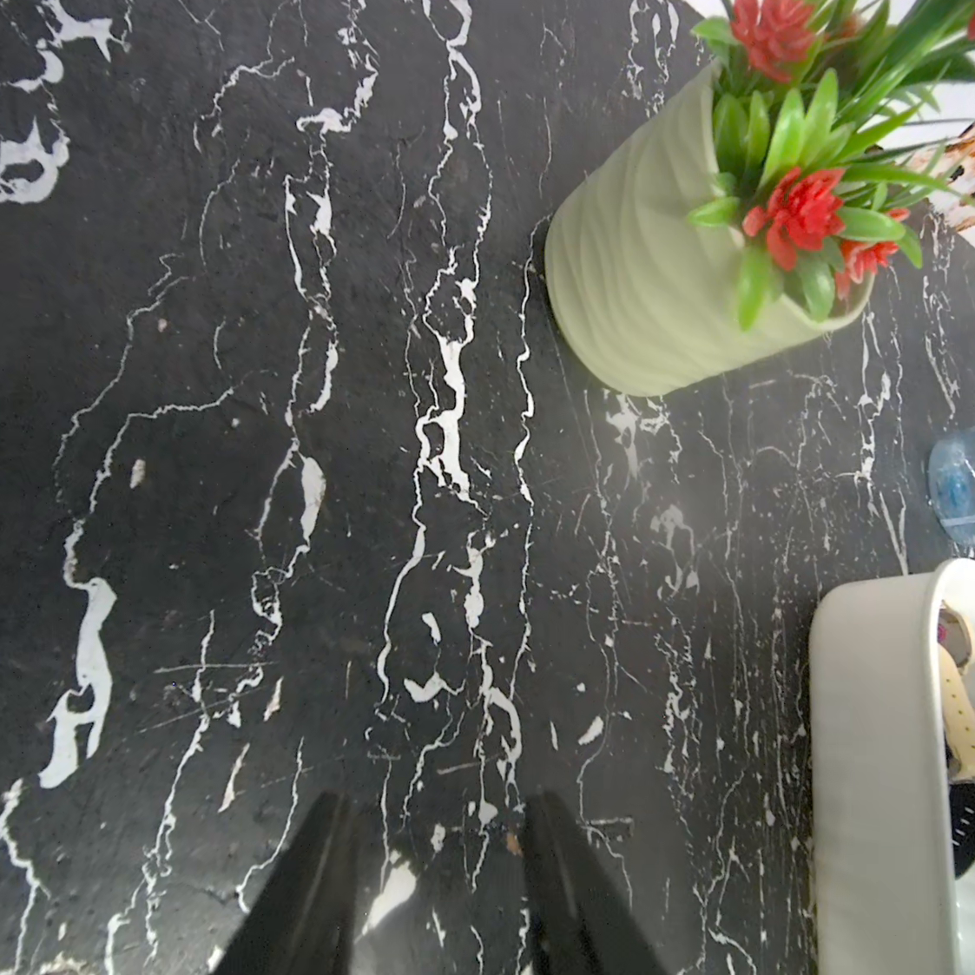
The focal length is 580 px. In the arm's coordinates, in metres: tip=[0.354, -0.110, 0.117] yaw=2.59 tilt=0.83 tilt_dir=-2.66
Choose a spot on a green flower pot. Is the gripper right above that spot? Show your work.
Green flower pot: at (640, 284)
Where the gripper would land: (286, 730)
Offset right in the picture ≈ 0.108 m
Offset up in the picture ≈ 0.146 m
Picture right, in the arm's axes = (cos(yaw), sin(yaw)) = (cos(2.59), sin(2.59)) = (-0.852, 0.524)
Picture up, in the arm's axes = (-sin(yaw), cos(yaw)) = (-0.524, -0.852)
Move = offset right * picture right + offset up * picture up = 0.108 * (-0.852, 0.524) + 0.146 * (-0.524, -0.852) = (-0.169, -0.068) m
Goal = tip + move = (0.354, -0.110) + (-0.169, -0.068) = (0.185, -0.178) m
Distance to move = sqrt((-0.169)^2 + (-0.068)^2) = 0.182 m
Lined up (within 0.02 m)? 0.182 >= 0.02, so no
